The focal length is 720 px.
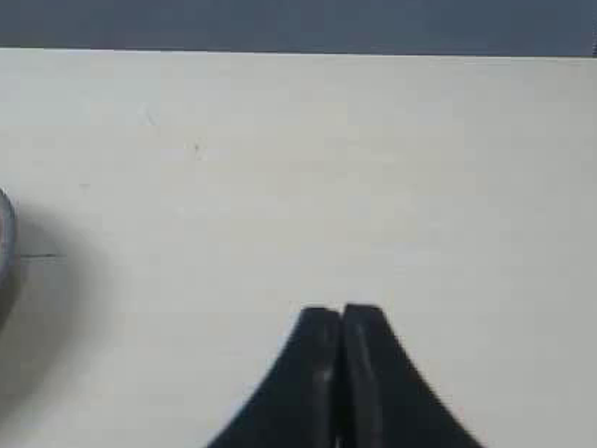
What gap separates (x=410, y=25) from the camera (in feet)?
3.16

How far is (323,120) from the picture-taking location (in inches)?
22.27

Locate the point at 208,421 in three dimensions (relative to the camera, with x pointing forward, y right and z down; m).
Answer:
(0.340, -0.040, 0.089)

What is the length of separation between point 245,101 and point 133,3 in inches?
16.66

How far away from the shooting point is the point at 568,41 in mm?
988

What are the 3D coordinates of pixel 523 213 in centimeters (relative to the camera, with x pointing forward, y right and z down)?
(46.6, 14.8, -0.7)

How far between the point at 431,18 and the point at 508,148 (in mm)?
480

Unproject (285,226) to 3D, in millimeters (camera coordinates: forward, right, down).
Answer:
(454, -8, 2)

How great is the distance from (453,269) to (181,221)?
171 mm

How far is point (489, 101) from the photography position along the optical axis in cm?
59.5

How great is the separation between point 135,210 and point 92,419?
159mm

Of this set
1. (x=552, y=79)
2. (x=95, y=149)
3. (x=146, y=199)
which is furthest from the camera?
(x=552, y=79)

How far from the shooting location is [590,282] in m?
0.41

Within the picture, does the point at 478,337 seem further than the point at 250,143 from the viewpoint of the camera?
No

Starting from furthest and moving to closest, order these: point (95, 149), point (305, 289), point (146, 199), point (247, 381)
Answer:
1. point (95, 149)
2. point (146, 199)
3. point (305, 289)
4. point (247, 381)

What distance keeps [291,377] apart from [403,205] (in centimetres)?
38.8

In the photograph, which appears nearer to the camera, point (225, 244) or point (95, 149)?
point (225, 244)

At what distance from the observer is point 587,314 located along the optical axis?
39.3 cm

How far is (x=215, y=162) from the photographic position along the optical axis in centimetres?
51.3

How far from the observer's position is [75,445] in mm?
330

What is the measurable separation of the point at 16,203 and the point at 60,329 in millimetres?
123

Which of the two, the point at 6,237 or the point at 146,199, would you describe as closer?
the point at 6,237

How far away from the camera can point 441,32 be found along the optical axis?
97.1cm
